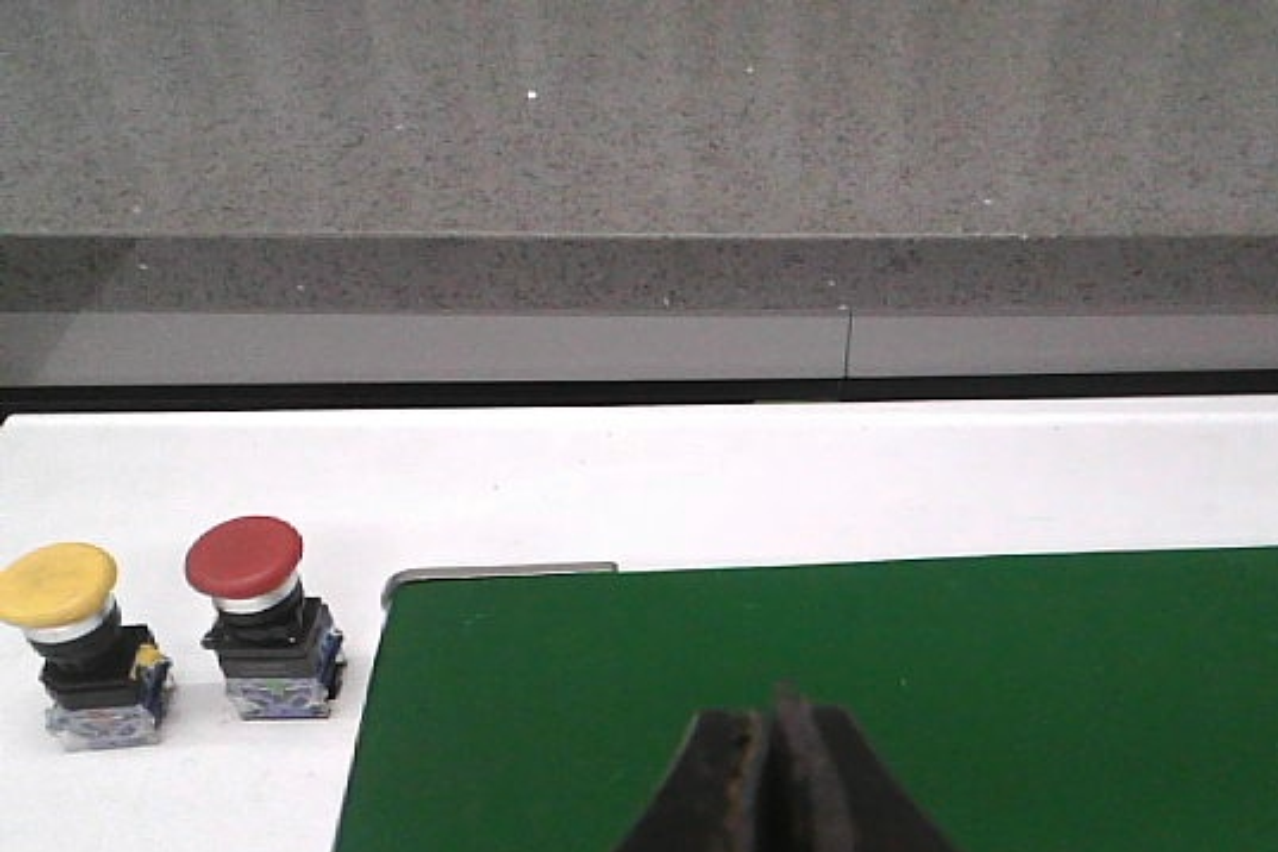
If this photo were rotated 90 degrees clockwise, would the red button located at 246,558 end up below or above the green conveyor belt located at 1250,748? above
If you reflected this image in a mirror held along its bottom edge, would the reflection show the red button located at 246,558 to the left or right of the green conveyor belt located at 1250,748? left
